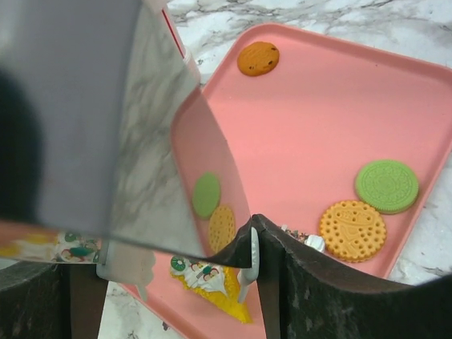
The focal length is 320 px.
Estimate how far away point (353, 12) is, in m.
0.326
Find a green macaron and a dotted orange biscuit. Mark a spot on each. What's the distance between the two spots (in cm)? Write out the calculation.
Green macaron: at (386, 183), depth ≈ 24.9 cm
Dotted orange biscuit: at (353, 228), depth ≈ 24.3 cm
Difference across the image ≈ 4.7 cm
Depth difference = 24.9 - 24.3 = 0.6 cm
Straight-line distance = √(difference across the image² + depth difference²) = √(4.7² + 0.6²) = 4.7 cm
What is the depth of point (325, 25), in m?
0.330
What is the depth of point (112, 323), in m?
0.284
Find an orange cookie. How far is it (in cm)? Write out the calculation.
Pixel: (258, 58)
Opposite edges: (237, 58), (279, 58)
Size in the image = 279 - 237 = 42 px
Actual size ≈ 4.4 cm
Depth = focal length × actual size / size in the image = 320 × 4.4 / 42 = 33.5 cm
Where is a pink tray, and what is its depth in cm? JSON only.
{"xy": [341, 106], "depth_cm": 29.0}
